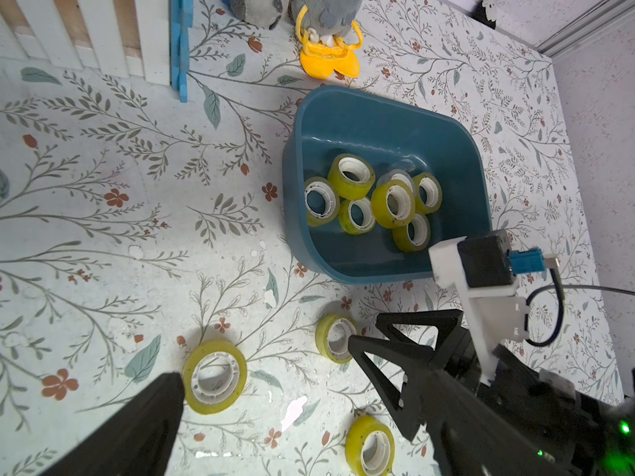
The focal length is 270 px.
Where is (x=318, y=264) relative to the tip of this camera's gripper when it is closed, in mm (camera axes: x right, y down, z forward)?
(3, -29, 123)

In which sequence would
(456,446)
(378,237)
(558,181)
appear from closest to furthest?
(456,446) < (378,237) < (558,181)

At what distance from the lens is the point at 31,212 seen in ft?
0.608

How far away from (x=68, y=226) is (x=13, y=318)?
65 mm

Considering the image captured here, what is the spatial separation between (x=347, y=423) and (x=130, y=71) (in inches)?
14.55

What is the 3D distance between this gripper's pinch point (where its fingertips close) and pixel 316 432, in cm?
20.8

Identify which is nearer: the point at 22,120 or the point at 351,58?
the point at 22,120

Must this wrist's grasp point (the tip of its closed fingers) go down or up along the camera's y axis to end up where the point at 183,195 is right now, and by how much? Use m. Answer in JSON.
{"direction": "up", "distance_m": 0.086}

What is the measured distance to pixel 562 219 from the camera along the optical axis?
1.843 feet

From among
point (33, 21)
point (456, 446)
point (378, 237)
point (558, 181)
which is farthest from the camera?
point (558, 181)

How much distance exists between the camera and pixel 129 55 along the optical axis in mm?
209

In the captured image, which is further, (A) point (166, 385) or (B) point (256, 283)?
(B) point (256, 283)

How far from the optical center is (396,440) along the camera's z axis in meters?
0.301

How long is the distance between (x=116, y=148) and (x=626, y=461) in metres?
0.393

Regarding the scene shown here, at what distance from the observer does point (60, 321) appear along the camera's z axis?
184 millimetres

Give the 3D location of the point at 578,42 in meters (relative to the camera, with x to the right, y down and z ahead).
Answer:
(0.600, -0.423, 0.629)

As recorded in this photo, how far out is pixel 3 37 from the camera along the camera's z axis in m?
0.175

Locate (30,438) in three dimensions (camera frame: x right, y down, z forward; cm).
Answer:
(-18.5, 12.1, 16.6)

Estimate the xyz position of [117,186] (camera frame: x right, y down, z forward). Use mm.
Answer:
(-163, -39, 212)

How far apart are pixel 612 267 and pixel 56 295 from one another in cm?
93.0

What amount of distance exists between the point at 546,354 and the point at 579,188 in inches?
16.27

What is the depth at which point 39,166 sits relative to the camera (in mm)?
190

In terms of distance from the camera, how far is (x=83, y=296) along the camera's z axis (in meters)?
0.193

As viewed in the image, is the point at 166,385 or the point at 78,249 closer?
the point at 166,385

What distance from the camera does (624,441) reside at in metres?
0.161

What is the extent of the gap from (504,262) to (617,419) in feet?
0.357

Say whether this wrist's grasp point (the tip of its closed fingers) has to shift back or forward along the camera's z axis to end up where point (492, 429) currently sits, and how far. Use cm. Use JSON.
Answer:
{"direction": "back", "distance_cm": 2.8}
